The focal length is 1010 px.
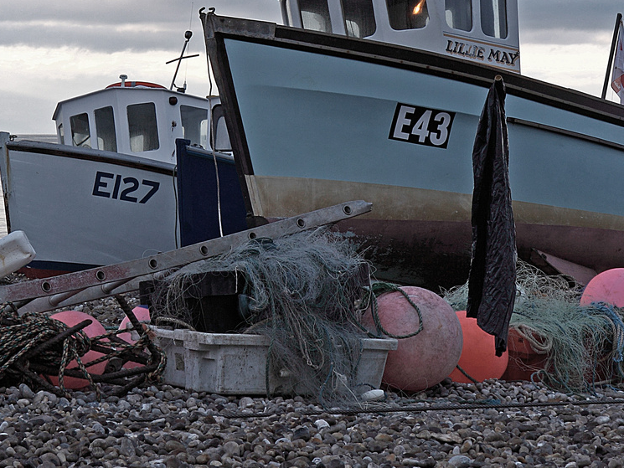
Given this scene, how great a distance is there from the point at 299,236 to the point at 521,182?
3.97m

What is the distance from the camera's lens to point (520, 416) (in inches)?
196

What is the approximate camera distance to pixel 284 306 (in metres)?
5.26

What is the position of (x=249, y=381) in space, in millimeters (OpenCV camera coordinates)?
(-323, 753, 5242)

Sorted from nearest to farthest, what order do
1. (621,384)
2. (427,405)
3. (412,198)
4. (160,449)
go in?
(160,449) < (427,405) < (621,384) < (412,198)

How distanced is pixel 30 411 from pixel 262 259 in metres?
1.43

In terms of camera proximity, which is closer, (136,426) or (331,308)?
(136,426)

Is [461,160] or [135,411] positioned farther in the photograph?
[461,160]

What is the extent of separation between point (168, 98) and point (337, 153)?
512 centimetres

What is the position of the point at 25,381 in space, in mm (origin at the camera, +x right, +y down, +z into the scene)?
(-1462, 748, 5198)

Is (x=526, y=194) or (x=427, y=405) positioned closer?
(x=427, y=405)

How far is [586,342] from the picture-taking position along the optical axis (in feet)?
20.3

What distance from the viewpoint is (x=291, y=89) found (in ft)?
28.2

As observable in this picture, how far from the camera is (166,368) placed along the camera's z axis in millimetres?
5518

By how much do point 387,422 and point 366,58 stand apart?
4.59 metres

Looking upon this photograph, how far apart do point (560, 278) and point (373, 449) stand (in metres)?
5.99

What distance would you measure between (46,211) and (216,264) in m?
7.13

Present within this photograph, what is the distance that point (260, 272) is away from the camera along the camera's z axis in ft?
17.5

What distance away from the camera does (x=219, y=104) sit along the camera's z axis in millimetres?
13690

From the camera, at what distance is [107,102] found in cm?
1342

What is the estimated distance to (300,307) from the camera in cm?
527

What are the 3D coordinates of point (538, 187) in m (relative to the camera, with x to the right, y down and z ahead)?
(2.10, -0.44, 9.35)

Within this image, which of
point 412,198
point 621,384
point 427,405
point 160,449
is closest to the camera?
point 160,449
